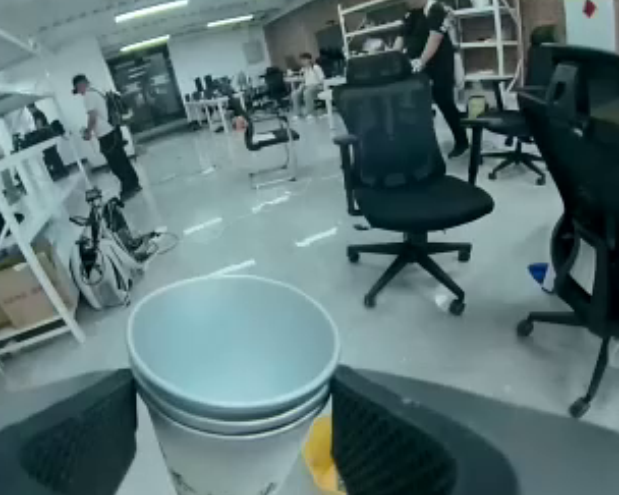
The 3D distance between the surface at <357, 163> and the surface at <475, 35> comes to 3.6 m.
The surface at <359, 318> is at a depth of 1.4 m.
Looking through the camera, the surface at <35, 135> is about 1.7 m away.
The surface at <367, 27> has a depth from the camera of 4.6 m.
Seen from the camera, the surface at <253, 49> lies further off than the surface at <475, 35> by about 1.9 m.
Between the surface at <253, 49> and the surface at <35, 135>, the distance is 4.9 m.
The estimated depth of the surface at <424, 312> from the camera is 1.4 m.
